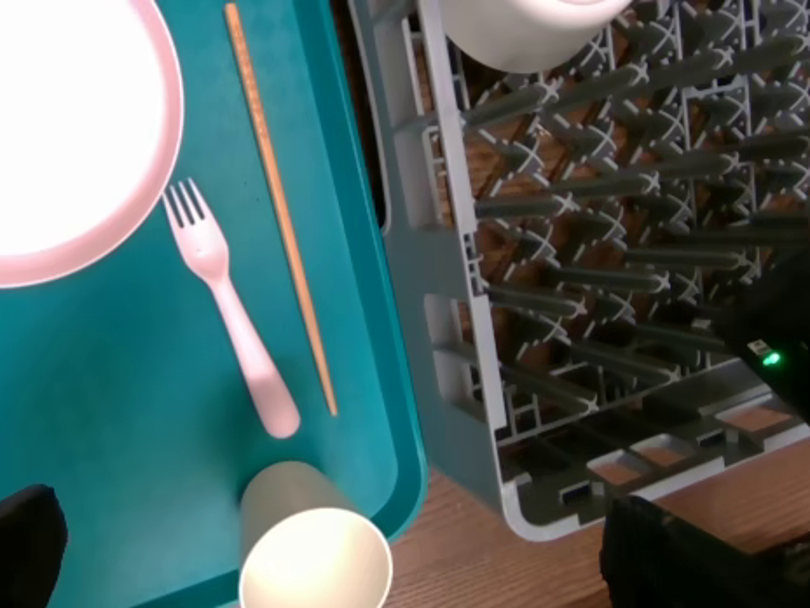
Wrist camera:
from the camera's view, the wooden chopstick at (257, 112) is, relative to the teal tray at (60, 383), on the right.
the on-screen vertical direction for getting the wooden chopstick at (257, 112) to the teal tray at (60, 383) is down
